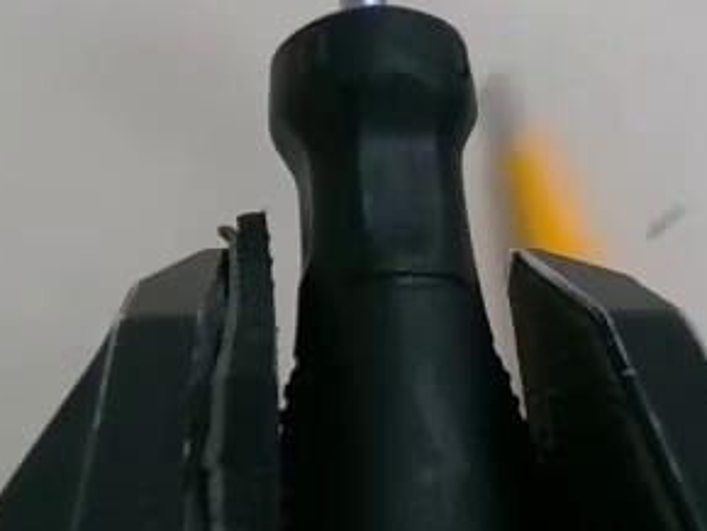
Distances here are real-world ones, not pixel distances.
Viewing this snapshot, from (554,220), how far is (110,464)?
0.091 m

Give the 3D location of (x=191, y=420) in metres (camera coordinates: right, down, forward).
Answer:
(-0.010, 0.010, 0.062)

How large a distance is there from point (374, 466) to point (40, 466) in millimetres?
25

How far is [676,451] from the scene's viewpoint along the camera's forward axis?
0.061 m

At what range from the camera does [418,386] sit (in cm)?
7.8

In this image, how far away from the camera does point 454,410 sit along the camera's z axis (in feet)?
0.253

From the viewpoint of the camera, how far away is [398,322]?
0.266 ft

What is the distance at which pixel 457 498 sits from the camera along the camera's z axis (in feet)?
0.239

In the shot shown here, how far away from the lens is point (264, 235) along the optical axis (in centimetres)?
9.2

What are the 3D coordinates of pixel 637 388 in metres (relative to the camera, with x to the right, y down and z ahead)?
(0.019, 0.008, 0.065)

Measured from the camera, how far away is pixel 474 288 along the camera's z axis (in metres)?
0.085

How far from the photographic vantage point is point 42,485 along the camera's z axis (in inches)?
2.37

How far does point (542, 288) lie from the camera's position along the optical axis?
3.12 inches

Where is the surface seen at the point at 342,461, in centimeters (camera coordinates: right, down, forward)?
(-0.1, 1.5, 7.4)
